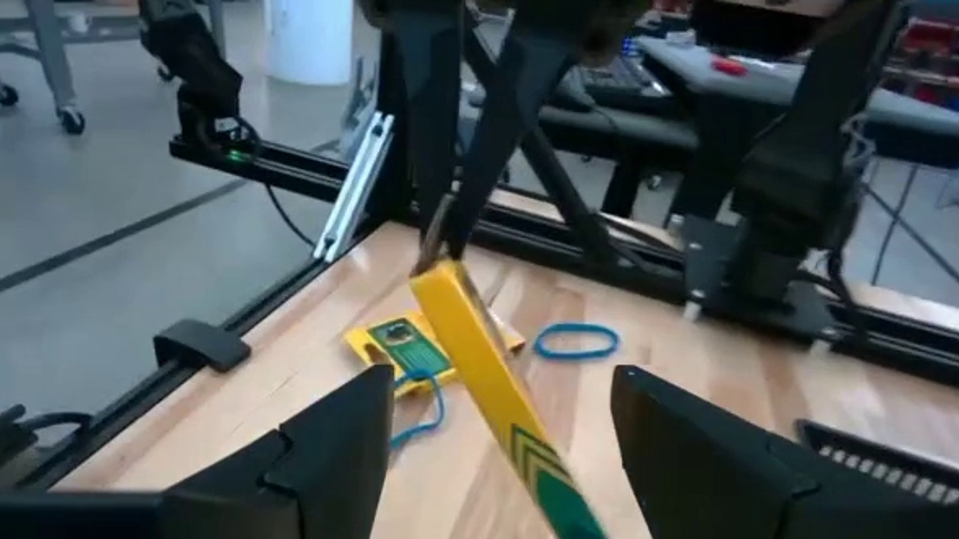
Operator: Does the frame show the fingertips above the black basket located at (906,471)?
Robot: Yes.
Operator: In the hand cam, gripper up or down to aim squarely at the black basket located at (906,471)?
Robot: Down.
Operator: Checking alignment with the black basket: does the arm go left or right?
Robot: Right.
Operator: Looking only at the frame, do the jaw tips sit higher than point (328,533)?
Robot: Yes.
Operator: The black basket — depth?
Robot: Around 27.9cm.
